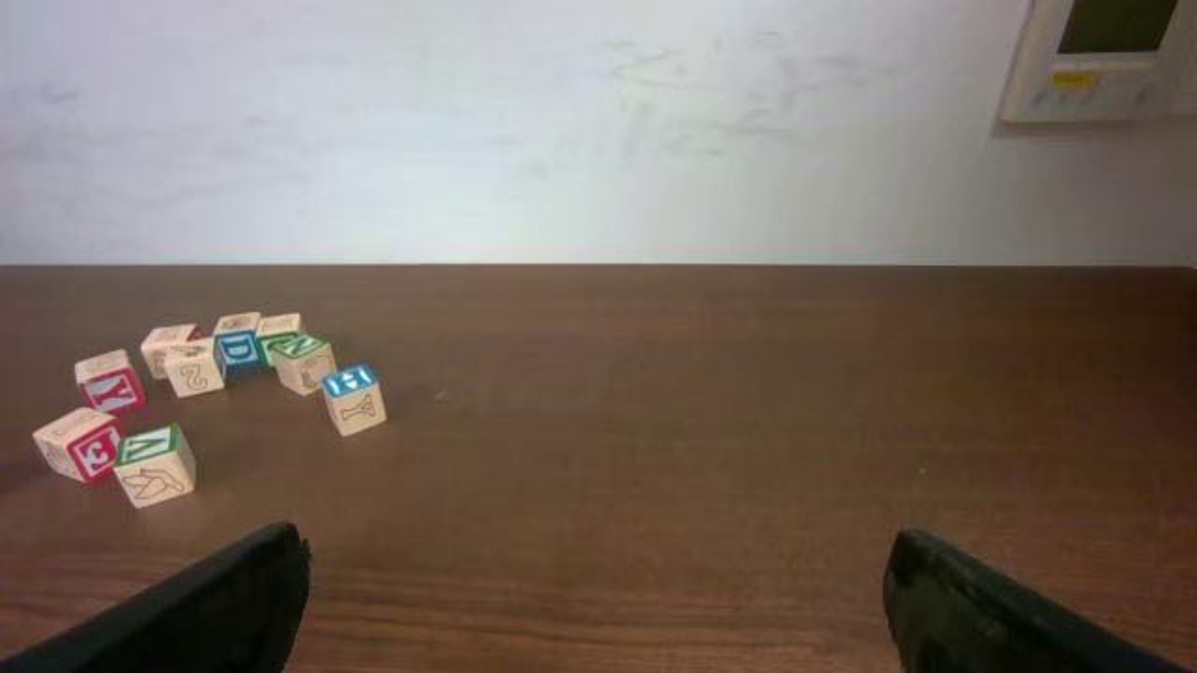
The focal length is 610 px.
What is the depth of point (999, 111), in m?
0.544
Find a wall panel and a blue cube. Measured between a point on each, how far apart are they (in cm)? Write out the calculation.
Wall panel: pixel (1104, 58), depth ≈ 50.3 cm
Blue cube: pixel (352, 397), depth ≈ 38.8 cm
Gap across the image ≈ 64.2 cm
Depth gap = 50.3 - 38.8 = 11.5 cm
Total distance = √(gap across the image² + depth gap²) = √(64.2² + 11.5²) = 65.2 cm
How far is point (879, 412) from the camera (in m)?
0.408
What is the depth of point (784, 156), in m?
0.575
